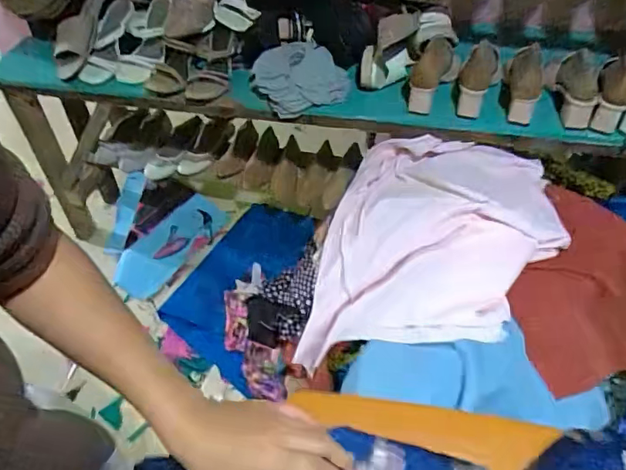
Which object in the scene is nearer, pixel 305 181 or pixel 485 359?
pixel 485 359

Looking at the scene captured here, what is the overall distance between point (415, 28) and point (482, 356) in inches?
24.82

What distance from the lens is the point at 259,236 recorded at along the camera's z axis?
1.55 m

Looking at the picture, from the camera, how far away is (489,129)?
976mm

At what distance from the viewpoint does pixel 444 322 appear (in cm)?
70.4

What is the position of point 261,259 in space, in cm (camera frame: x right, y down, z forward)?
(-15.3, 7.1, 149.2)

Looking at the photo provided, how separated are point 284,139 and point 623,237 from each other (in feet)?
3.18

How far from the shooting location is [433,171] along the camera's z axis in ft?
3.39

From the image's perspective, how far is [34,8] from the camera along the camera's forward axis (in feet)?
3.63

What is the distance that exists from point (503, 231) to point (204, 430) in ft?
1.95

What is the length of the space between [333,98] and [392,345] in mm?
506

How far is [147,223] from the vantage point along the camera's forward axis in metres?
1.56

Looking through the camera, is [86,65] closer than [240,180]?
Yes

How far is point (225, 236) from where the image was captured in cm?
155.3

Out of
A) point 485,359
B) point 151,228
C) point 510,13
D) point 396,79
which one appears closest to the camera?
point 485,359

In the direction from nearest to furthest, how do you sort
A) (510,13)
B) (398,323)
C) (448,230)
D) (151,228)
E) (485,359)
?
(485,359), (398,323), (448,230), (510,13), (151,228)

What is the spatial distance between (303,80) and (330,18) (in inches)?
6.36

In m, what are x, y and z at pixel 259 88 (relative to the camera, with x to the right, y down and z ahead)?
(-0.111, -0.307, 1.028)

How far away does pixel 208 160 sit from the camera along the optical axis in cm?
140.5

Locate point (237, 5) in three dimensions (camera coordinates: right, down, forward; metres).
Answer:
(-0.173, -0.525, 1.117)

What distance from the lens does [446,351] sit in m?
0.69

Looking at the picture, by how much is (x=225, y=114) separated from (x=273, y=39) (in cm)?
23.2

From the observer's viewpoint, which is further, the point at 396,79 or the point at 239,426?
the point at 396,79
